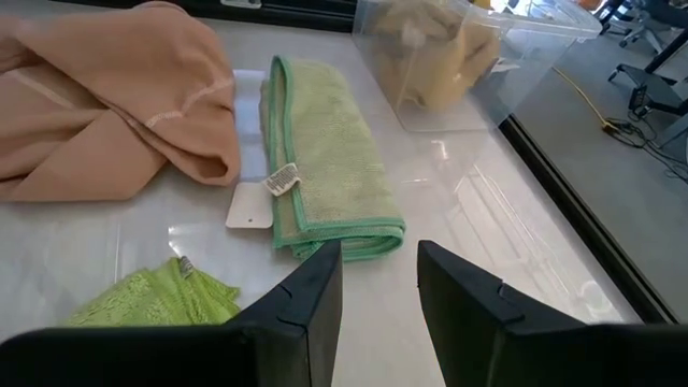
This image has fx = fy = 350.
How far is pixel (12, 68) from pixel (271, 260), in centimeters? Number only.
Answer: 24.8
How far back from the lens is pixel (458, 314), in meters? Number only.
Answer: 0.076
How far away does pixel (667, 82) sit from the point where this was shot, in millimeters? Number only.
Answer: 3141
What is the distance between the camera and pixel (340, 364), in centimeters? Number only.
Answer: 23.0
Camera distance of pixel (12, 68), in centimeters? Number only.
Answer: 26.6
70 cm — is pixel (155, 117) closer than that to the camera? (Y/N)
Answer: Y.
